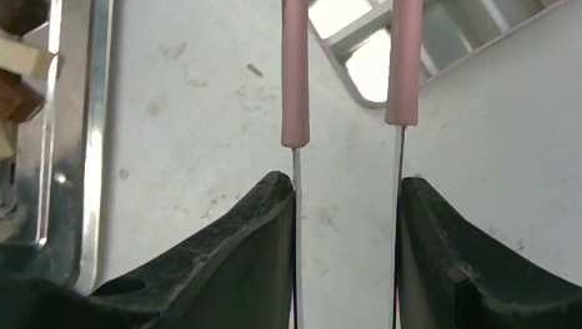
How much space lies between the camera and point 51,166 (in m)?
0.38

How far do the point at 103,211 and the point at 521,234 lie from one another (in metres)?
0.27

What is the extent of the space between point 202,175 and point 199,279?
29.0 centimetres

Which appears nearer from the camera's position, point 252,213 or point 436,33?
point 252,213

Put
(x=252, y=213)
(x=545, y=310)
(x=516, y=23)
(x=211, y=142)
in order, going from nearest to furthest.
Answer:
(x=545, y=310) → (x=252, y=213) → (x=516, y=23) → (x=211, y=142)

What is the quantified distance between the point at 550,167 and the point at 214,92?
0.733 ft

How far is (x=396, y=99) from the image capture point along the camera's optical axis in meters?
0.12

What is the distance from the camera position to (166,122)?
0.37 meters

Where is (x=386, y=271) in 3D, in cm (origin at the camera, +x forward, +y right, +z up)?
(35.3, 6.3, -6.9)

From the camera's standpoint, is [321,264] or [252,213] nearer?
[252,213]

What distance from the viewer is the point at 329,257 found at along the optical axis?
358 mm

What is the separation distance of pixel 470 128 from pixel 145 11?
22.6 centimetres

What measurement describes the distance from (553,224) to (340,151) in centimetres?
14.6

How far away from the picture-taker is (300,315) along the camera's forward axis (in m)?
0.36

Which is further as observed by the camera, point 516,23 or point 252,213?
point 516,23

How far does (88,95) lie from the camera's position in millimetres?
368

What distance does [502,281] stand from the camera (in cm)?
7.5

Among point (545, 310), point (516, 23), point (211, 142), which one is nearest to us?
point (545, 310)

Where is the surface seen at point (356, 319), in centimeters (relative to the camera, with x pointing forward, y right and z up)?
(35.8, 4.4, -10.0)

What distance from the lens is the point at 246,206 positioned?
4.47 inches

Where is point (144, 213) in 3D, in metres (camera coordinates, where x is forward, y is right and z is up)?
(0.373, -0.094, -0.031)

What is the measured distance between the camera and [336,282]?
1.176 ft

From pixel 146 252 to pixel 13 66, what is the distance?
14.6 centimetres
